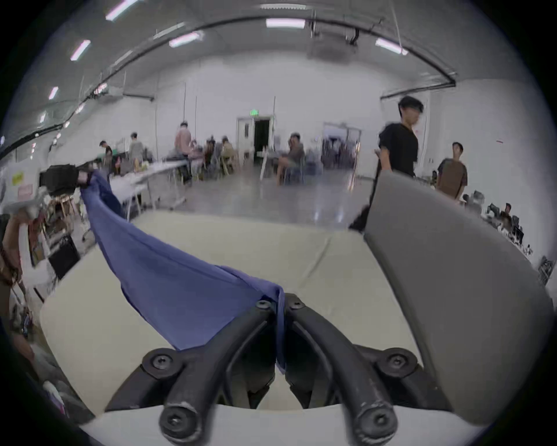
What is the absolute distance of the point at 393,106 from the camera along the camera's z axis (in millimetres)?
4807

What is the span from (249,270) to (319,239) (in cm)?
52.3

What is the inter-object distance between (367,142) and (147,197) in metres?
7.766

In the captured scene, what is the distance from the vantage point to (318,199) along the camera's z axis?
350.5cm

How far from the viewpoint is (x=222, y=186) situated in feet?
12.690

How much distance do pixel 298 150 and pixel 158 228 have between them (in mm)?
3527

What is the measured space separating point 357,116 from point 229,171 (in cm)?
558.1

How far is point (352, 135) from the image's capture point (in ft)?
18.951

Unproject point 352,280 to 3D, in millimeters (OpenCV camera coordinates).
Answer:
(373, 288, 751)

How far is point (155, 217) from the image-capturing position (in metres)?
1.213

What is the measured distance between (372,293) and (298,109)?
683.4cm

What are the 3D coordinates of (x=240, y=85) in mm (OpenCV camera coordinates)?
(-1553, -5621, 5091)

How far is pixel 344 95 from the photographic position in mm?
4992

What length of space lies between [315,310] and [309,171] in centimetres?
559.9

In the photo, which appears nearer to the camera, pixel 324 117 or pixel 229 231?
pixel 229 231

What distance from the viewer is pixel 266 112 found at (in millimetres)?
5628

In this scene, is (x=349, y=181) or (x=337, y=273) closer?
(x=337, y=273)

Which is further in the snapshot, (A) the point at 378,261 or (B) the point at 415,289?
(A) the point at 378,261

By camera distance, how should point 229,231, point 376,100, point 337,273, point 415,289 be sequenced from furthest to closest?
point 376,100, point 229,231, point 337,273, point 415,289

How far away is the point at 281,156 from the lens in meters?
3.962

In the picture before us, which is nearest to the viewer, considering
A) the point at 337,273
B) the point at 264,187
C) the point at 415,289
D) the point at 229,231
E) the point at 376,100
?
the point at 415,289

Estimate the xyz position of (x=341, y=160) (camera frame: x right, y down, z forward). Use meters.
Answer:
(2.689, -2.666, 6.335)

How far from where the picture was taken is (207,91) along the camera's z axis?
5.168 metres
